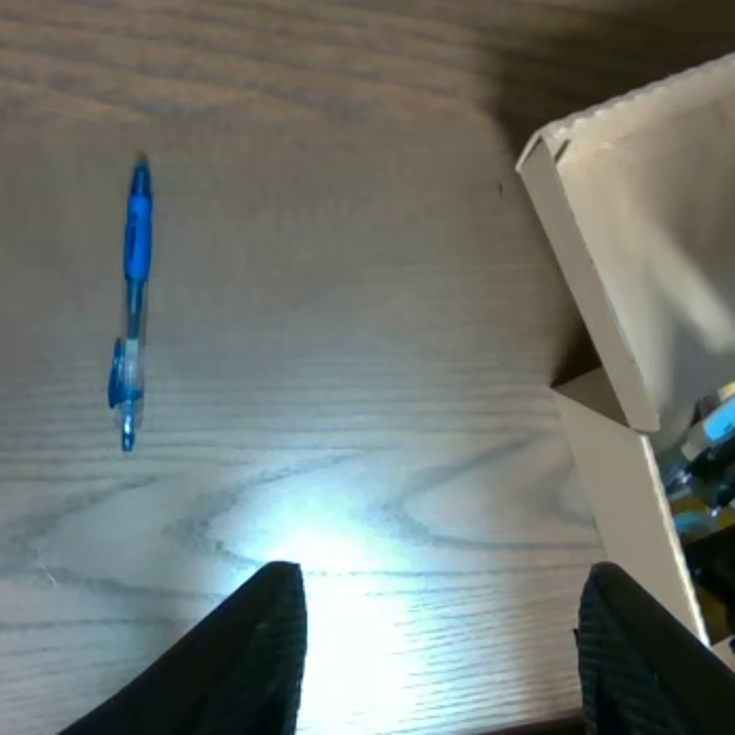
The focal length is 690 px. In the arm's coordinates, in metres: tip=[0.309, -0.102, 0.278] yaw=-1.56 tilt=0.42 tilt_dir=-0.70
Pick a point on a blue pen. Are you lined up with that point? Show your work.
Blue pen: pixel (128, 350)
Where the gripper would land: (283, 343)
Gap right in the image ≈ -0.076 m
Gap up in the image ≈ -0.001 m
Image right, in the arm's axes = (cos(yaw), sin(yaw)) = (cos(-1.56), sin(-1.56)) = (0.011, -1.000)
Image up, in the arm's axes = (-sin(yaw), cos(yaw)) = (1.000, 0.011)
Move = gap right × image right + gap up × image up = -0.076 × (0.011, -1.000) + (-0.001) × (1.000, 0.011) = (-0.002, 0.076) m
Target = tip + move = (0.309, -0.102) + (-0.002, 0.076) = (0.307, -0.026) m
Length of the move = √((-0.002)² + 0.076²) = 0.076 m
Lined up (within 0.02 m)? 0.076 ≥ 0.02, so no
